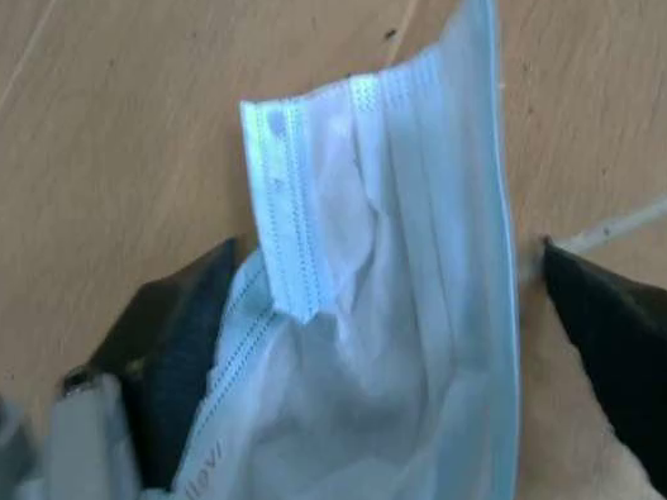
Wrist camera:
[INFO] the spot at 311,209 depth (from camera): 13.4 cm
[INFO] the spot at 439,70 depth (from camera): 13.9 cm
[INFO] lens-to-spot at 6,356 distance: 15.0 cm
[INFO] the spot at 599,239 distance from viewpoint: 12.3 cm
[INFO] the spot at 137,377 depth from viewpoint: 7.7 cm
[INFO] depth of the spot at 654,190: 12.3 cm
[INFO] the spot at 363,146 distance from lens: 13.8 cm
